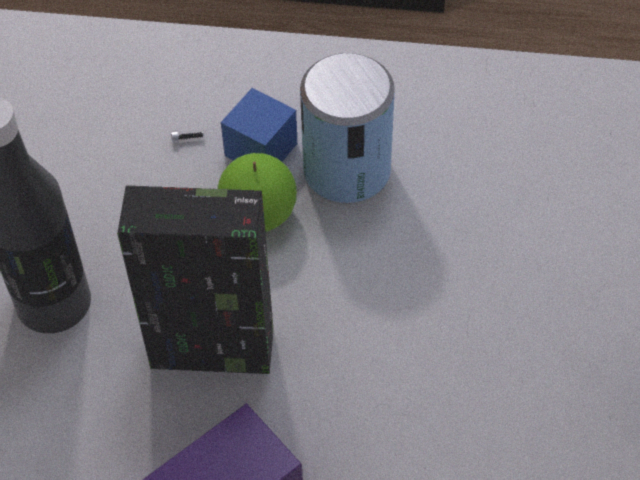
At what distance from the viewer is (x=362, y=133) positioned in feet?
3.39

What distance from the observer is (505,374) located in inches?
40.02

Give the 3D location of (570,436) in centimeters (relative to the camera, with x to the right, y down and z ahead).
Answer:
(18.5, 14.5, 98.6)

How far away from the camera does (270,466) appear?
0.93 m

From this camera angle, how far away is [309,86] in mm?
1038

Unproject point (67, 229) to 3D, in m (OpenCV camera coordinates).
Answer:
(-0.184, -0.008, 0.970)

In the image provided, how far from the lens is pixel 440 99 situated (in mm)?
1173

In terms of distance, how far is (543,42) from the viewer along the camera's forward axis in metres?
2.10

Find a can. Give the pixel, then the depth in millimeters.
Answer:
(347, 127), 1023 millimeters

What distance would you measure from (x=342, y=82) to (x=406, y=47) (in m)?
0.19

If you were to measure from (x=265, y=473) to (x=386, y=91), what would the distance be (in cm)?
31.2

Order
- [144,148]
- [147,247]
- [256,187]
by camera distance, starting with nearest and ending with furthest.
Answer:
[147,247], [256,187], [144,148]

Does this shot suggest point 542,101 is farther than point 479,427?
Yes

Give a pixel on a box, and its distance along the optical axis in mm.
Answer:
(199, 277), 911 mm

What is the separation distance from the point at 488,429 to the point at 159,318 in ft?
0.84

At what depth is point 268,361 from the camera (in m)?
1.00

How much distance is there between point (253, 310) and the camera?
94.3 cm

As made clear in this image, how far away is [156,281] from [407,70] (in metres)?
0.38

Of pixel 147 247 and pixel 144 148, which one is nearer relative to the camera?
pixel 147 247
